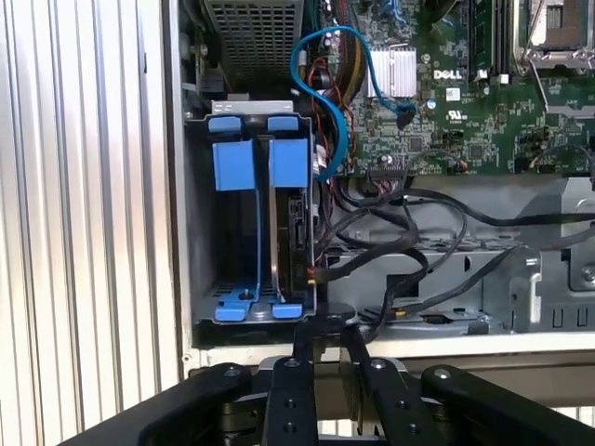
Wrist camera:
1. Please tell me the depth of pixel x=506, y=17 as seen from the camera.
32.1cm
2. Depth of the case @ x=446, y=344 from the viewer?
20.0cm
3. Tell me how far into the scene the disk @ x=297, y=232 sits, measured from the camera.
21.0cm
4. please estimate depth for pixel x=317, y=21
29.9cm
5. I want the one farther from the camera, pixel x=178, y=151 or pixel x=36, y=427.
pixel x=36, y=427
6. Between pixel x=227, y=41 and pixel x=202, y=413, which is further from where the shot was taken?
pixel x=227, y=41
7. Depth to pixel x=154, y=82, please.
34.5cm
